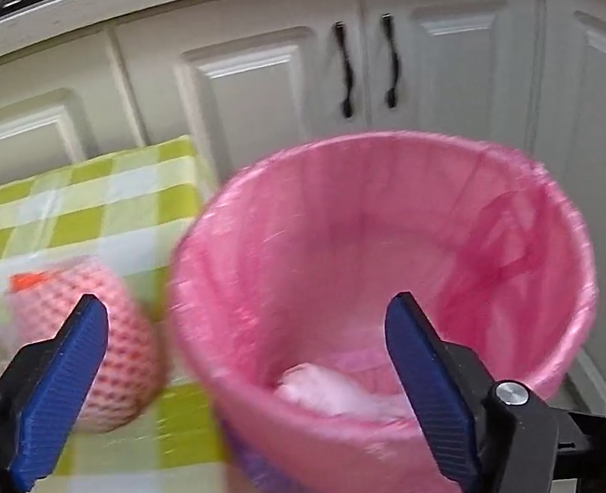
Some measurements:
the spot at pixel (18, 408) depth estimate = 6.9cm.
the spot at pixel (480, 281) vs the spot at pixel (92, 320) nearer = The spot at pixel (92, 320).
3D distance between the spot at pixel (18, 408) and the spot at pixel (207, 8) = 48.9cm.
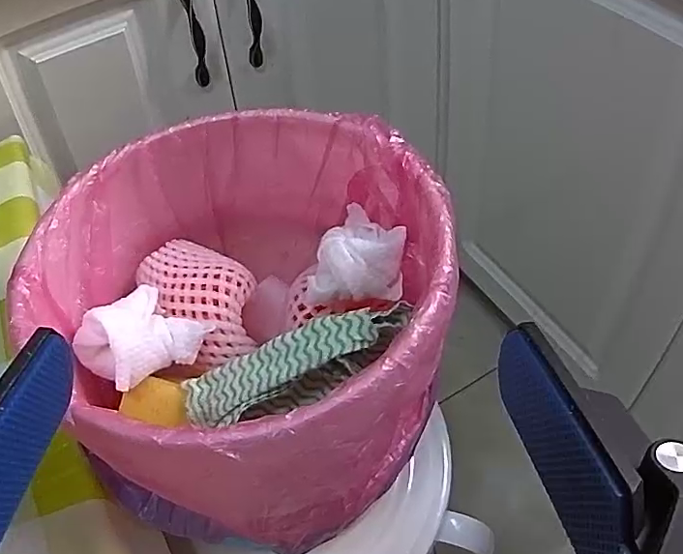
the spot at pixel (643, 462) depth estimate = 8.1cm.
the spot at pixel (229, 163) vs the spot at pixel (664, 67) nearer = The spot at pixel (229, 163).
3D distance between the spot at pixel (203, 369) and the spot at pixel (631, 107) = 46.6cm.
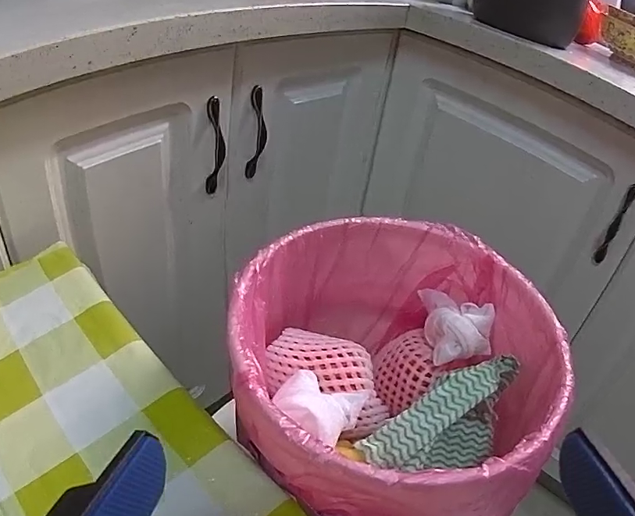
the spot at pixel (38, 462) depth estimate = 26.7cm.
the spot at pixel (166, 270) vs the spot at pixel (90, 476) nearer = The spot at pixel (90, 476).
3D distance between the spot at pixel (372, 76) and the spot at pixel (166, 270) = 42.1cm.
